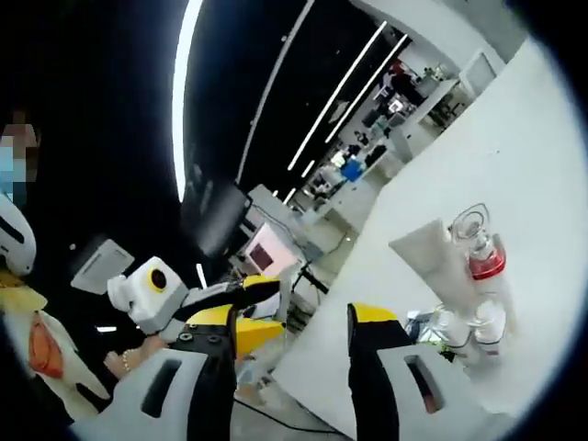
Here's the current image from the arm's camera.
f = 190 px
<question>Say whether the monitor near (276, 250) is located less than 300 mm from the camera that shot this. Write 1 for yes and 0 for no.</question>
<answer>0</answer>
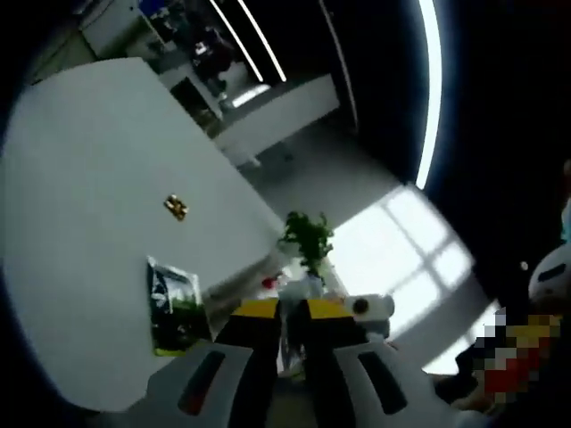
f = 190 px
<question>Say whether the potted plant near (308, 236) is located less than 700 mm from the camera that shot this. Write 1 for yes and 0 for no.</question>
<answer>0</answer>
